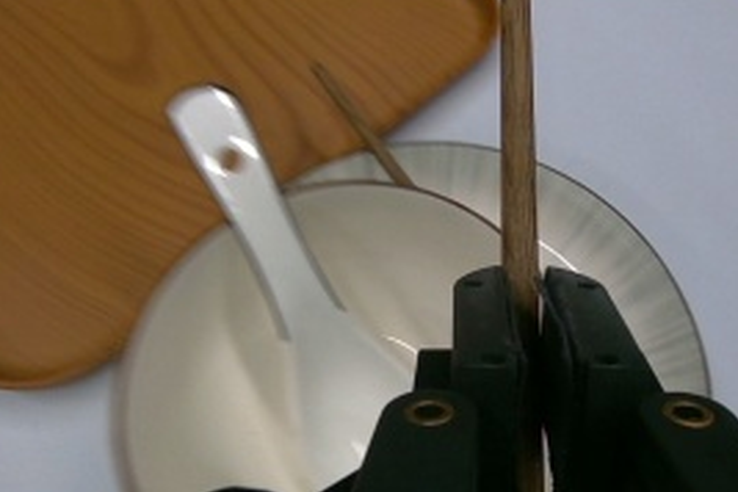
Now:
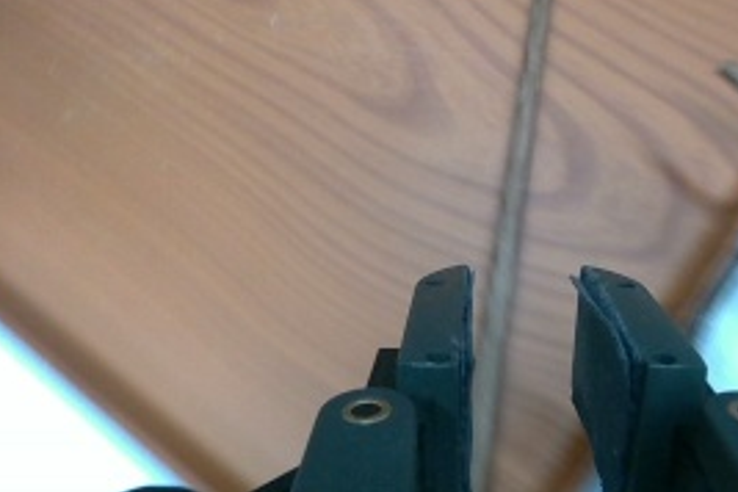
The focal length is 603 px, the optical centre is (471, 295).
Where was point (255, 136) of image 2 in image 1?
[6, 68]
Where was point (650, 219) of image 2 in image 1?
[276, 167]
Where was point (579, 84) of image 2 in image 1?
[257, 71]
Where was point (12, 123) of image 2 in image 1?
out of view
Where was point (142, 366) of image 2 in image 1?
out of view
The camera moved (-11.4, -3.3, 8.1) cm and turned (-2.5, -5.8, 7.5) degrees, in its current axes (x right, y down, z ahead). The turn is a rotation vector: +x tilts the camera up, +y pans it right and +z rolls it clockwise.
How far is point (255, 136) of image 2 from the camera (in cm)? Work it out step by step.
Match in image 1: (6, 68)
Lens distortion: small
Corrected for the turn = (6, 68) rotated by (2.5, 5.8, -7.5) degrees = (66, 111)
Disparity in x = 66 - 255 = -189 px
Pixels from centre = 66 - 471 = -405 px
Depth = (focal length * move right - pixels from centre * move ahead) / disparity = (603 * (-11.4) - (-405) * 8.1) / (-189) = (-6874.2 - (-3280.5)) / (-189) = -3593.7 / (-189) = 19.0 cm
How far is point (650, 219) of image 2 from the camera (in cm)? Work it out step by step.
Match in image 1: (276, 167)
Lens distortion: small
Corrected for the turn = (276, 167) rotated by (2.5, 5.8, -7.5) degrees = (324, 166)
Disparity in x = 324 - 650 = -326 px
Pixels from centre = 324 - 471 = -147 px
Depth = (focal length * move right - pixels from centre * move ahead) / disparity = (603 * (-11.4) - (-147) * 8.1) / (-326) = (-6874.2 - (-1190.7)) / (-326) = -5683.5 / (-326) = 17.4 cm
